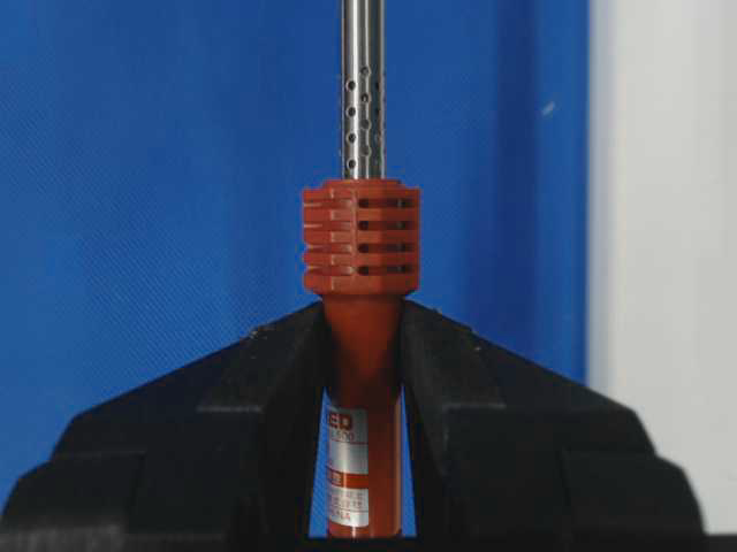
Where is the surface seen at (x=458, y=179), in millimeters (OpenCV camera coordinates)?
(29, -33, 231)

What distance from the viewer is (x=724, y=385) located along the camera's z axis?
9.36 inches

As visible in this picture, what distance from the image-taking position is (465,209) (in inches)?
9.10

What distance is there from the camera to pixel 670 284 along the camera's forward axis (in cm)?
23.6

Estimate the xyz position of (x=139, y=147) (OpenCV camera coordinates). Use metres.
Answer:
(-0.065, -0.040, 0.217)

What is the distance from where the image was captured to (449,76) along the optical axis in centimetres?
23.0

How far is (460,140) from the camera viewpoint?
0.23m

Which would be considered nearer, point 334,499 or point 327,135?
point 334,499

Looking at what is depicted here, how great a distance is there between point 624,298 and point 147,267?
0.15 m

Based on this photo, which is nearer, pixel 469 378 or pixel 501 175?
pixel 469 378

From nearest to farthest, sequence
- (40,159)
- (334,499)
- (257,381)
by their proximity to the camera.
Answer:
1. (257,381)
2. (334,499)
3. (40,159)

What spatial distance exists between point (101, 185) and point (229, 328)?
0.06 metres

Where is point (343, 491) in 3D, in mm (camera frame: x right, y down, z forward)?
(-4, 42, 154)

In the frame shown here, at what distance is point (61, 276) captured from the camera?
8.50 inches

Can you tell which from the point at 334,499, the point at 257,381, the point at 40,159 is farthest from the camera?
the point at 40,159

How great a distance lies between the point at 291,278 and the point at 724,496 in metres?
0.15

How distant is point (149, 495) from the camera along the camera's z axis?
7.1 centimetres

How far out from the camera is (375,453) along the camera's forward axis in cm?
15.3

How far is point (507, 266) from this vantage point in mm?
233

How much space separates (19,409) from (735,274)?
0.22 m

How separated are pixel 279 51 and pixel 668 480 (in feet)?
0.60

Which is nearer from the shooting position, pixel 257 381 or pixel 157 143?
pixel 257 381

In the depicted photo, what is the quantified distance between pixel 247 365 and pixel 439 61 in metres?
0.15
